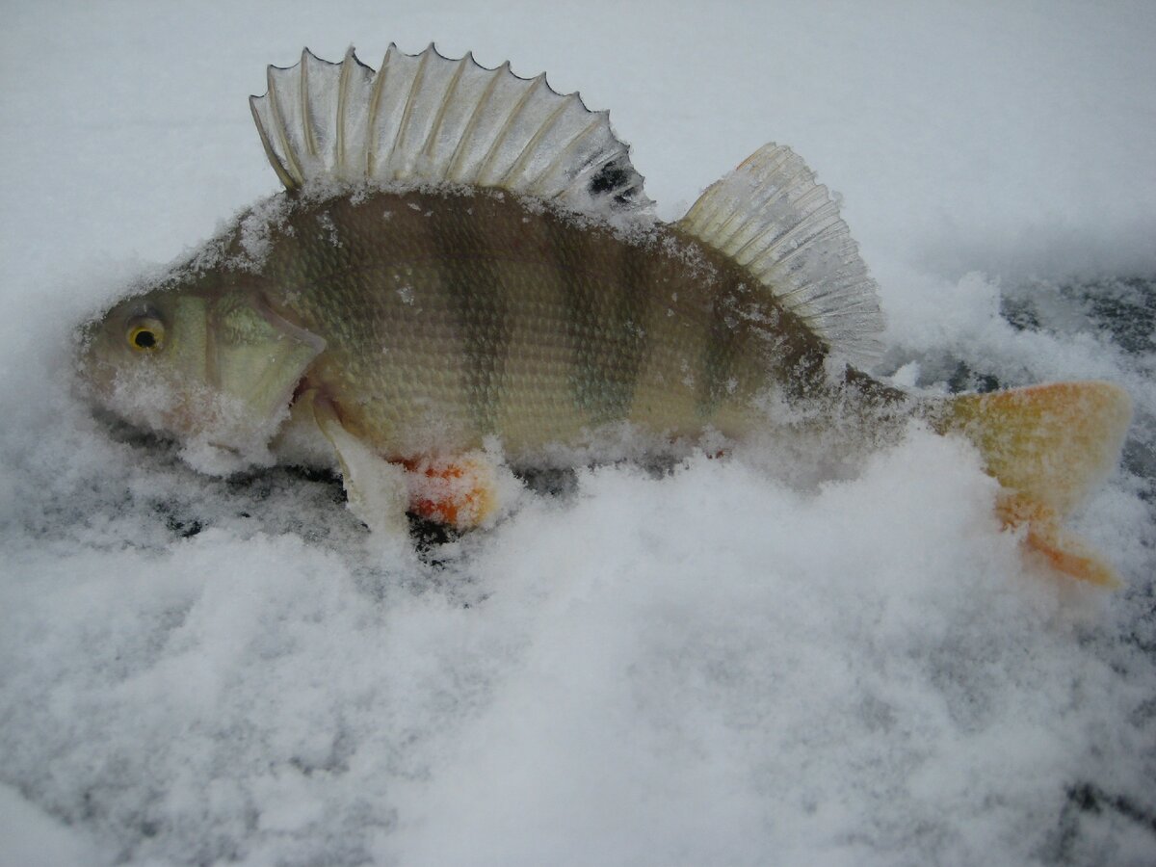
Judging from the image, the perch fish is about 20.5 cm long.
The distance between the lens and the perch fish is 19.0 cm.
